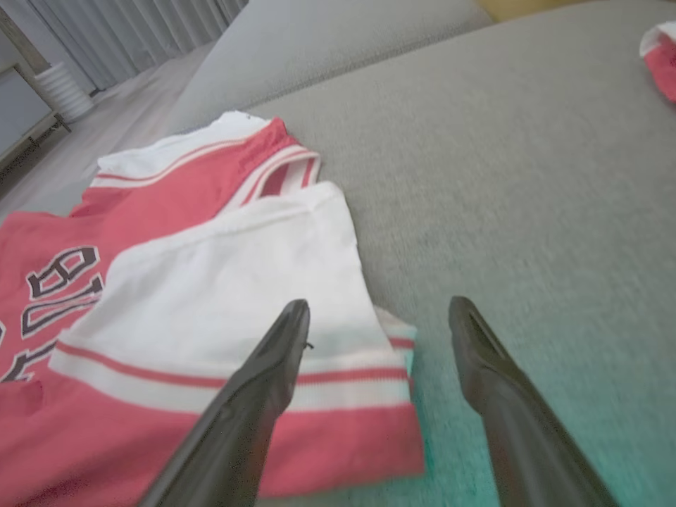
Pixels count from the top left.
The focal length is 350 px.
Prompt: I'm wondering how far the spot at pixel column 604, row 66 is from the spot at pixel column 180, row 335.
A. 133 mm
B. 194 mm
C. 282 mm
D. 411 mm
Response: C

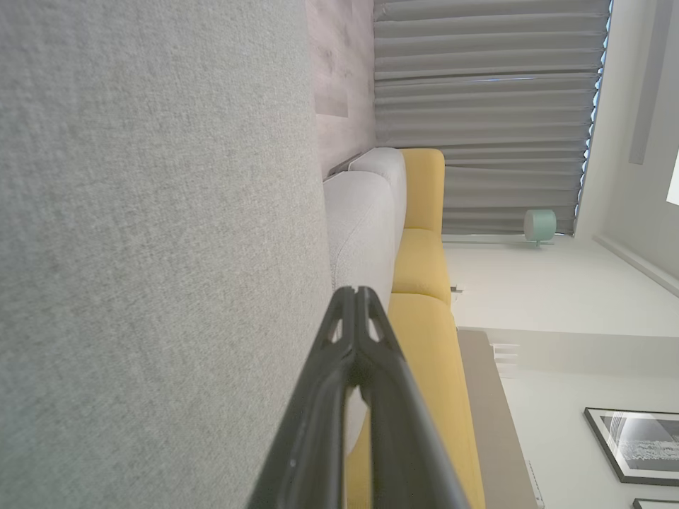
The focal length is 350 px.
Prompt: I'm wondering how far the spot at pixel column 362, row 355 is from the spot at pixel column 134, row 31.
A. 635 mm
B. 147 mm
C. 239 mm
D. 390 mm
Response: B

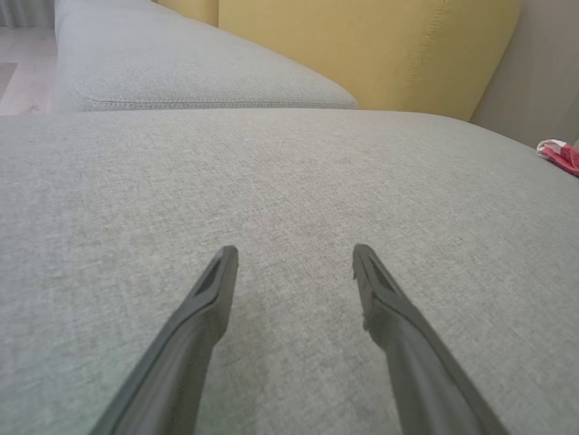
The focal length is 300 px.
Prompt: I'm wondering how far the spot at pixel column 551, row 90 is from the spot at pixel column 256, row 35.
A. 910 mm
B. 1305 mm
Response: A

